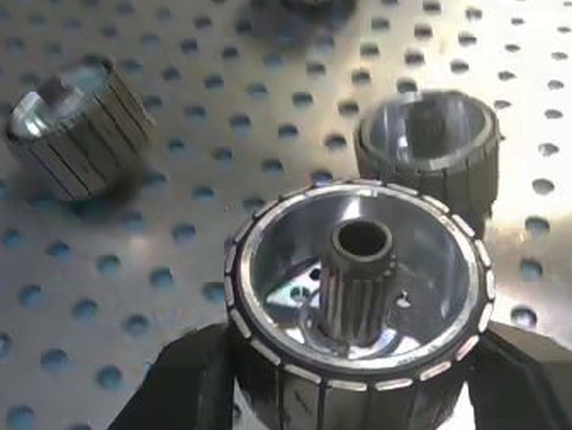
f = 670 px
The depth of the spot at (482, 308) is nine centimetres.
Of the two, the metal rollers at (358, 320) and the spot at (516, 48), the farther is the spot at (516, 48).
The depth of the spot at (323, 63) is twenty-two centimetres.
The z-distance from the camera to the spot at (286, 220) is eleven centimetres.
From the viewpoint of this photo, the spot at (520, 104) is twenty centimetres away.
Depth-wise, of the spot at (206, 111) and the spot at (78, 330), the nearer is the spot at (78, 330).
